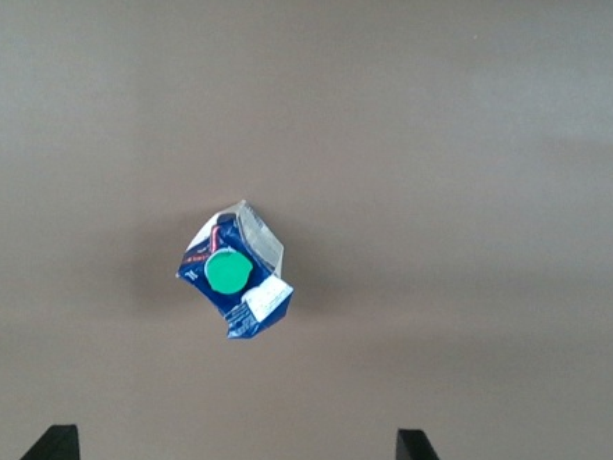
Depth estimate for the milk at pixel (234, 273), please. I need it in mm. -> 399 mm
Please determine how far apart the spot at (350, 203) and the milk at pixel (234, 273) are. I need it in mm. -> 232 mm
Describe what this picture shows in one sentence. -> A blue and white carton with a round green cap sits on a plain greyish-brown surface, with two dark gripper tips at the bottom edge.
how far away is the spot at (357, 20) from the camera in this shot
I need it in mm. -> 572 mm
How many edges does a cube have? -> A cube has 12 edges.
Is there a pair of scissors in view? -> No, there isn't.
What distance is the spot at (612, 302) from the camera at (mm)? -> 644 mm
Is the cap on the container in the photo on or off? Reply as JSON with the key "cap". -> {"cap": "on"}
